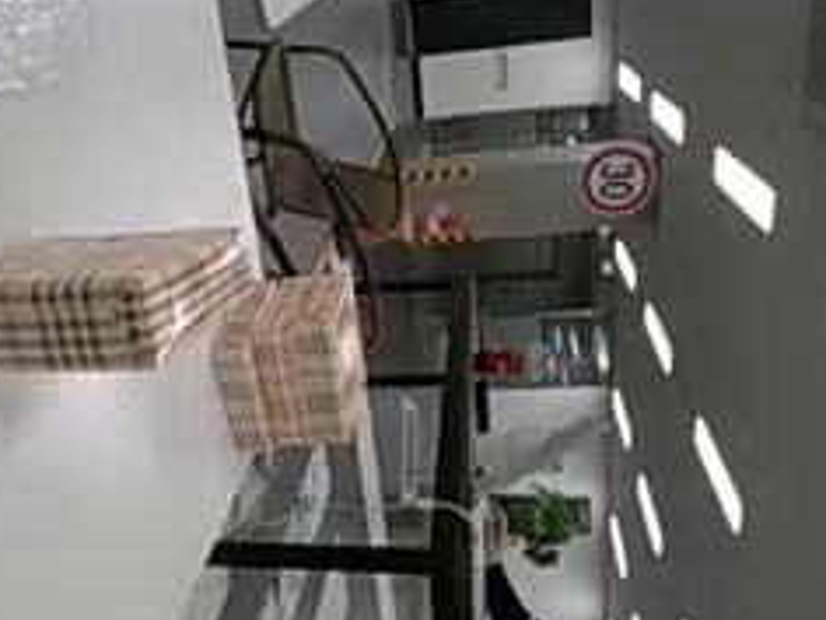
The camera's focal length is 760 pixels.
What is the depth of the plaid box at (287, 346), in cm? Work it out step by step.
True size: about 13.1 cm
Opposite edges: (282, 283), (296, 443)
Size in pixels = sqrt((296 - 282)^2 + (443 - 283)^2) = 161 px
Distance from the camera = focal length * true size / size in pixels = 760 * 13.1 / 161 = 61.8 cm
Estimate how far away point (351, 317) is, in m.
0.638
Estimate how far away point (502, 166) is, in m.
6.586
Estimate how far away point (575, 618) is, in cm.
823.9
